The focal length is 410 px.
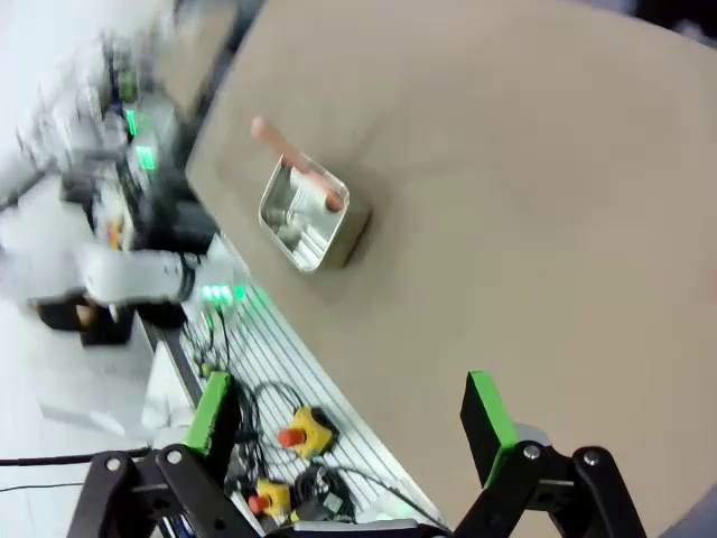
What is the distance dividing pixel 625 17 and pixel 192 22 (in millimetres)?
2219

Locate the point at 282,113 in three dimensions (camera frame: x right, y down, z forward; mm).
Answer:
(-145, -302, 710)

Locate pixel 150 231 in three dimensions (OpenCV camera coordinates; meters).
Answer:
(-1.123, -0.235, 1.972)

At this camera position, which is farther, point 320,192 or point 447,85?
point 320,192

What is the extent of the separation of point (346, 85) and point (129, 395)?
3102 mm

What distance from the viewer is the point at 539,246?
0.383 m

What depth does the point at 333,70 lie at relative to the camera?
0.628 meters

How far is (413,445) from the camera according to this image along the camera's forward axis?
0.459 meters

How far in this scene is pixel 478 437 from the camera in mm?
115

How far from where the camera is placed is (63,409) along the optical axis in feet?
7.328

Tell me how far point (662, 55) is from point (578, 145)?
14.6 centimetres

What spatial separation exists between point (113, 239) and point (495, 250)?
82.10 inches

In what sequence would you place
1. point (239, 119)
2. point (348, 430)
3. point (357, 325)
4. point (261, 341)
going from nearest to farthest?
point (357, 325) < point (348, 430) < point (239, 119) < point (261, 341)

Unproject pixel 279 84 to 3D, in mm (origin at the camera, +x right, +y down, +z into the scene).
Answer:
(-160, -378, 736)

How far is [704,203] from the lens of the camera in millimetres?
269

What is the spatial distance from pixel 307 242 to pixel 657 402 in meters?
0.506

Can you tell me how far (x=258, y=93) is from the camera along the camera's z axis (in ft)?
2.580

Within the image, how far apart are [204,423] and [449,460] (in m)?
0.390

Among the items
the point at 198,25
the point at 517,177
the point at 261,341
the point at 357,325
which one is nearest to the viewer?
the point at 517,177

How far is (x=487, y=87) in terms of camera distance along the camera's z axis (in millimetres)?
432

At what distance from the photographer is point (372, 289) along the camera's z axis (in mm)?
524

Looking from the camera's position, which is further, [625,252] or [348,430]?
[348,430]

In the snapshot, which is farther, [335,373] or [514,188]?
[335,373]
